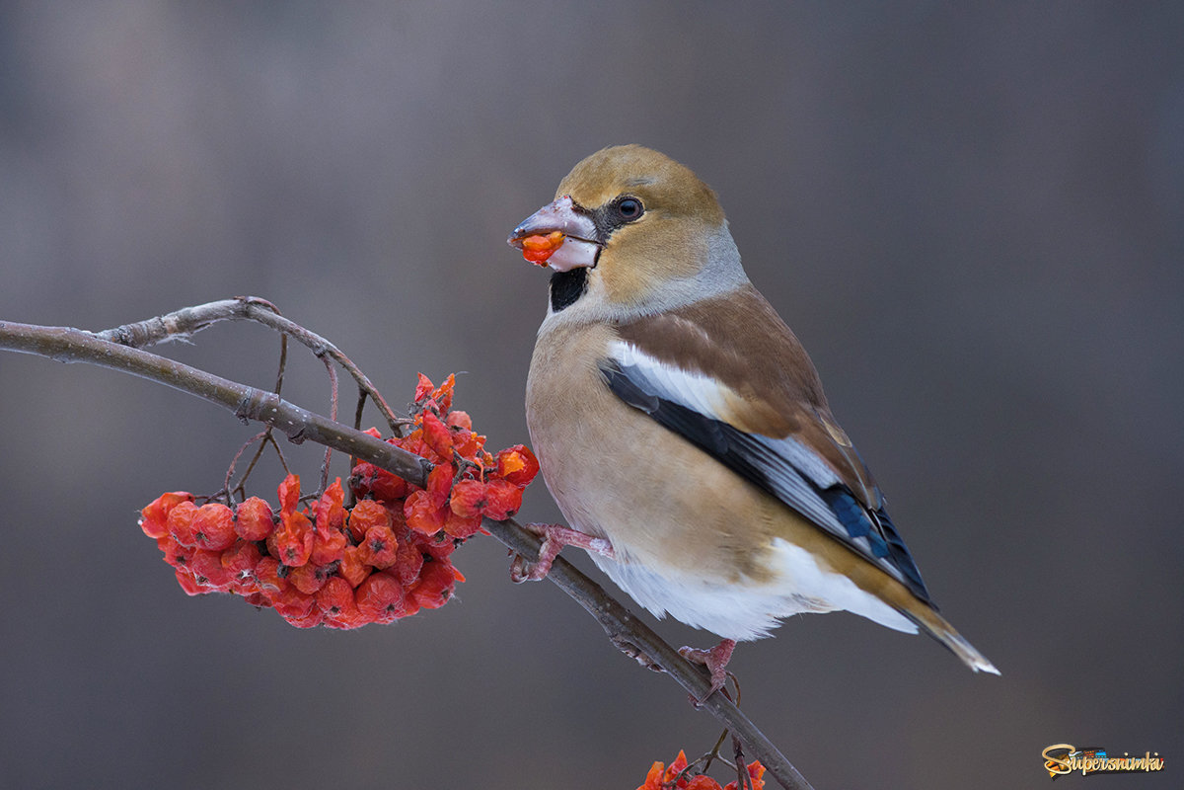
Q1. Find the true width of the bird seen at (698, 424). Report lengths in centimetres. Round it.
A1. 9

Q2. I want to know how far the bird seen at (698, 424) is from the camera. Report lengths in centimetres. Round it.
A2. 40

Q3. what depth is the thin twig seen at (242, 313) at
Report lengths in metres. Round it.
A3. 0.35

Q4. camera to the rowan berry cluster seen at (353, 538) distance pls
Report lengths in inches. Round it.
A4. 14

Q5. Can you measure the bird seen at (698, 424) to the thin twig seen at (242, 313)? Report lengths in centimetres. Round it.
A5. 12

